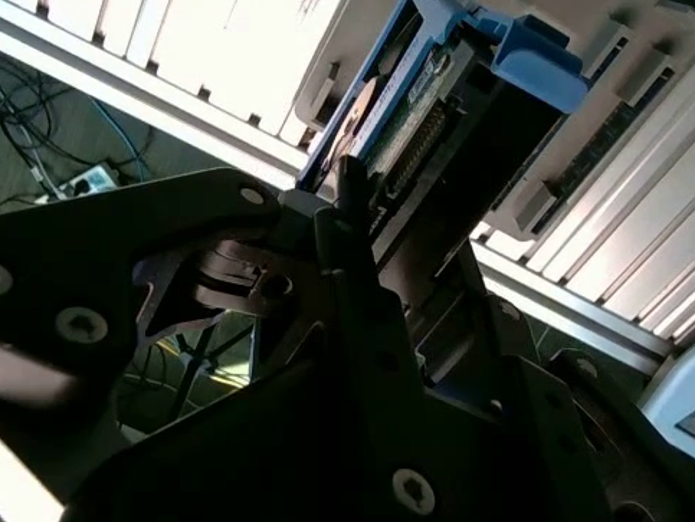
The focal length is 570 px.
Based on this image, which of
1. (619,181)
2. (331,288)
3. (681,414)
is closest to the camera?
(331,288)

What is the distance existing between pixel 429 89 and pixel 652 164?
344mm

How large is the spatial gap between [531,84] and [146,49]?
34.9 cm

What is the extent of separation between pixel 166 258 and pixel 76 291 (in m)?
0.020

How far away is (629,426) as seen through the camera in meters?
0.110

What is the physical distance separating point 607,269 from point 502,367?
402mm

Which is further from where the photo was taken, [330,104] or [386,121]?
[330,104]

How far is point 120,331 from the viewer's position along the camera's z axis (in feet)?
0.237

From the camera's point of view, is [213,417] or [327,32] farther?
[327,32]

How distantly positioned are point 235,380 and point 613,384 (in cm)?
160.1

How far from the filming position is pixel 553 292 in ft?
1.572

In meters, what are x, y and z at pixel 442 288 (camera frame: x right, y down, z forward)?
(0.023, 0.007, 0.139)

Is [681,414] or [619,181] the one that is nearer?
[619,181]

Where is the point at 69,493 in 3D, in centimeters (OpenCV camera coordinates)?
(-3.1, 2.6, 6.3)

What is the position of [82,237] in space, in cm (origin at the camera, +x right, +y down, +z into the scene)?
(-3.9, -0.3, 8.3)

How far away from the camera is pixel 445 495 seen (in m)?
0.071

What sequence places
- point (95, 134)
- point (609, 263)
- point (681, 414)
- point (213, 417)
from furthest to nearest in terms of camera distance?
point (95, 134)
point (681, 414)
point (609, 263)
point (213, 417)

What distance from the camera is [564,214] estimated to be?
44.1 cm

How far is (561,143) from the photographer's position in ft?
1.322

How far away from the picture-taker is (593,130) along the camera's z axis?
0.397 metres

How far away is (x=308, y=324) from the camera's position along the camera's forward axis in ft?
0.332

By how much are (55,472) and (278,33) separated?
1.199 ft

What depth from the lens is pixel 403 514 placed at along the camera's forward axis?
0.065 meters
